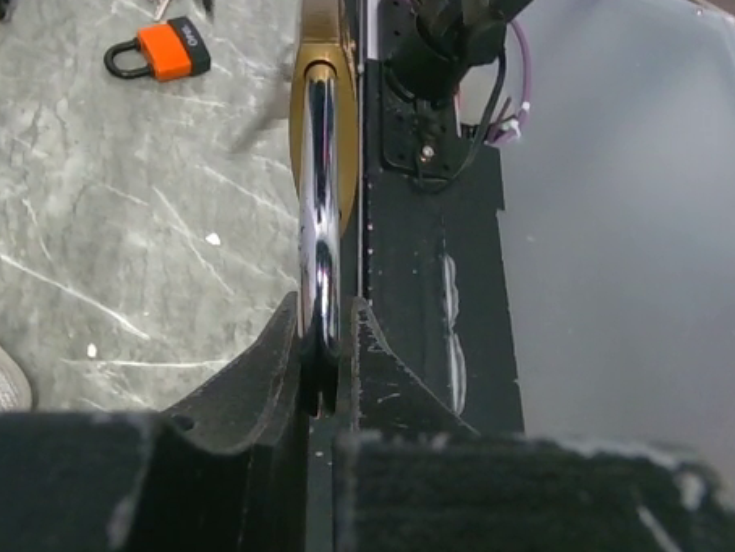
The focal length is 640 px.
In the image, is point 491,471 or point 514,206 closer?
point 491,471

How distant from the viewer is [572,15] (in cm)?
70.1

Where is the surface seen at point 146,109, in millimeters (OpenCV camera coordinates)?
(-161, -122, 452)

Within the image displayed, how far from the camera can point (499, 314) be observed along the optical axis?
48.5 centimetres

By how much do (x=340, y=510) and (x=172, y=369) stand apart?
0.374 metres

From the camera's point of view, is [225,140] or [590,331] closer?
[225,140]

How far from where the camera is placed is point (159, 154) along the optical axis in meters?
0.441

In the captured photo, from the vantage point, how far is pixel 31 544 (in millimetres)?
31

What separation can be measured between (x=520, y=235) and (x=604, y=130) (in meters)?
0.191

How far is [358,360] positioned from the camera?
4.02 inches

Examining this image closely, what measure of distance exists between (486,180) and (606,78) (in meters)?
0.244

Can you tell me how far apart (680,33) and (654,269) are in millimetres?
385

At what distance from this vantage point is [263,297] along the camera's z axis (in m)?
0.426

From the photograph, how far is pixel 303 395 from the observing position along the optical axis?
9.6 cm

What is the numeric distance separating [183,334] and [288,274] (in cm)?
8.3

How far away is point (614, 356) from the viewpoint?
51.2cm

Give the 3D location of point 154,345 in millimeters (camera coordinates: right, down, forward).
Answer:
(-130, 42, 387)

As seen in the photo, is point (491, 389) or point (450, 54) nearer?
point (491, 389)

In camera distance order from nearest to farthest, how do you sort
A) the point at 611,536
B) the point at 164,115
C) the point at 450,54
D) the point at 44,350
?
the point at 611,536 < the point at 44,350 < the point at 164,115 < the point at 450,54

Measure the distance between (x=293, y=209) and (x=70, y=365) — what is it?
0.183 metres

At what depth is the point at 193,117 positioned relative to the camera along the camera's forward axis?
0.463 m

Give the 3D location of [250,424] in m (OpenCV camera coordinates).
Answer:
(-0.014, 0.018, 0.077)

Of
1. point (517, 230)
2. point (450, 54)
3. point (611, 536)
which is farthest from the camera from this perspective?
point (517, 230)
